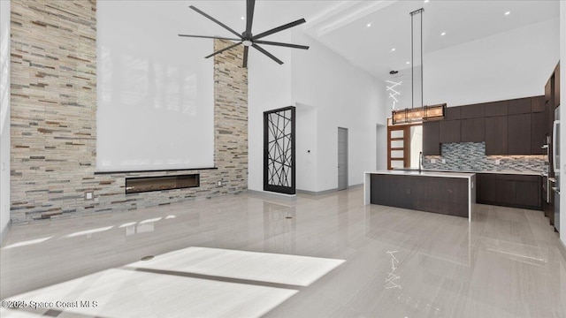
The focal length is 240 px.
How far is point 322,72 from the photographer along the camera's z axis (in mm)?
7789

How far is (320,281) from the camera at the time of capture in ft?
7.70

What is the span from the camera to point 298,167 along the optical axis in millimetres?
7695

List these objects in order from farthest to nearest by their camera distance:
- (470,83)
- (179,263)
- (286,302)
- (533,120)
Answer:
(470,83), (533,120), (179,263), (286,302)

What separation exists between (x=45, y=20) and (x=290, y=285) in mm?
6355

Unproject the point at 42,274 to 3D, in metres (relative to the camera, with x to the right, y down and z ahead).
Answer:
(-2.51, 1.20, 2.51)

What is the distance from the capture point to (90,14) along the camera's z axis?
16.5 feet

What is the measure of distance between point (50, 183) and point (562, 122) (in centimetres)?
822

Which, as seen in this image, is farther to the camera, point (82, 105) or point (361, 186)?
point (361, 186)

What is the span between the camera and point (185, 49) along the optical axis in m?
6.47

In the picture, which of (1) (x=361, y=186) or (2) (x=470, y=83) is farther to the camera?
(1) (x=361, y=186)

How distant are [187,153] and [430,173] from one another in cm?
598

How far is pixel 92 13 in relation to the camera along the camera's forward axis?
16.6ft

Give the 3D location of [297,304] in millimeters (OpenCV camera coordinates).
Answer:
(121, 1202, 1990)

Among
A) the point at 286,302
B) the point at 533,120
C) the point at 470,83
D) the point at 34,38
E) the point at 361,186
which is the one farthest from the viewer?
the point at 361,186

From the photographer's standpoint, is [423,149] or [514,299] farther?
[423,149]

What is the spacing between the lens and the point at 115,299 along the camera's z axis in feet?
6.69

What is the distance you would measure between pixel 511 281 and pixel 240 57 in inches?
310

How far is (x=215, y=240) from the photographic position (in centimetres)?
350

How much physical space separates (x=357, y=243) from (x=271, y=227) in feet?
4.79

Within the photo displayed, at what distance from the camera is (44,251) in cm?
312

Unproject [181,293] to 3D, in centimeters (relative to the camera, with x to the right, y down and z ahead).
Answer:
(-90, 120, 214)

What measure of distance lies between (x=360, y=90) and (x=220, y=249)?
27.7ft
